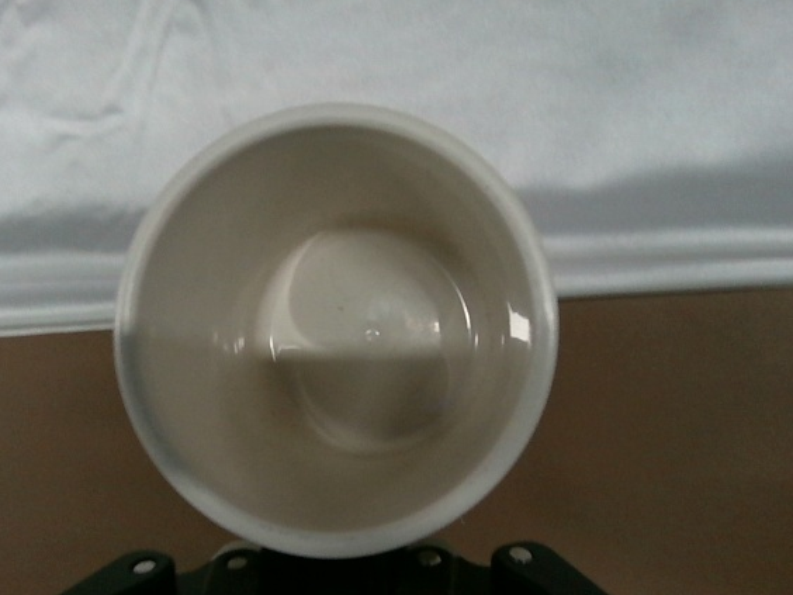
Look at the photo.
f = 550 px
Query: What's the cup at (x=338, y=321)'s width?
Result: ~10.1 centimeters
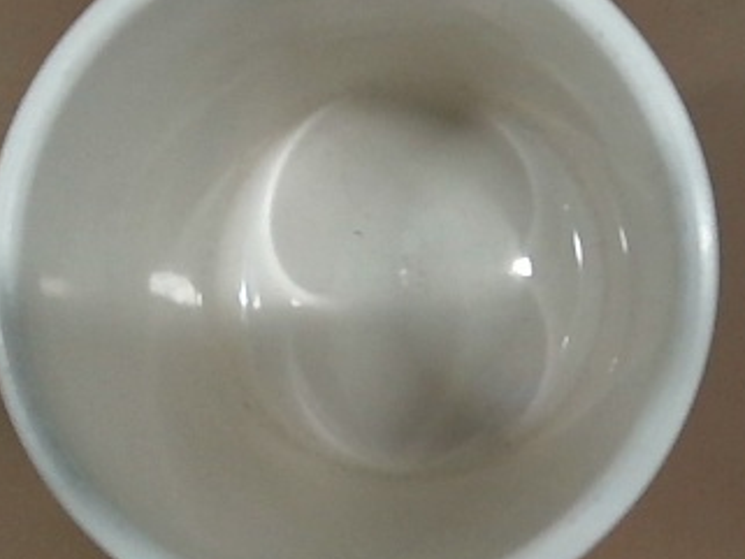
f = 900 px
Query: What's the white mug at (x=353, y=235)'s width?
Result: ~10.1 centimeters
